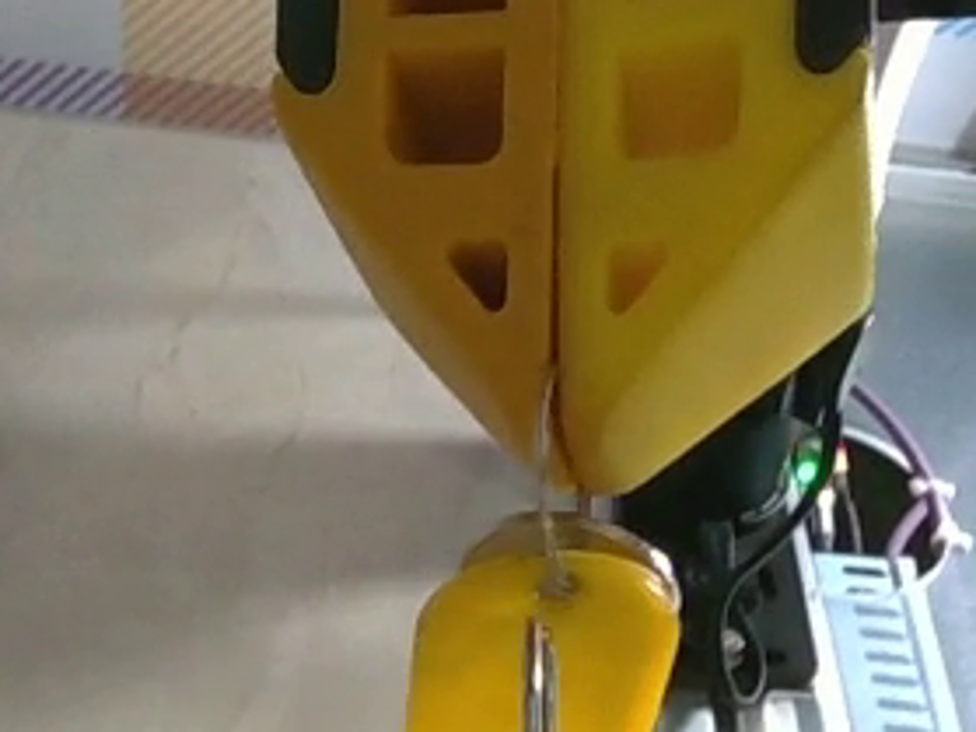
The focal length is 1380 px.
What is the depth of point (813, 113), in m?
0.106
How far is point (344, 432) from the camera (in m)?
0.573
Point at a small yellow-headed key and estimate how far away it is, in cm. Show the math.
Position in the image: (610, 670)
Opposite edges: (416, 638), (682, 634)
Size in pixels = √((682 - 416)² + (638 - 634)²) = 266 px
Real size ≈ 2.2 cm
Depth = focal length × real size / size in pixels = 1380 × 2.2 / 266 = 11.4 cm
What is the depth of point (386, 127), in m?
0.114
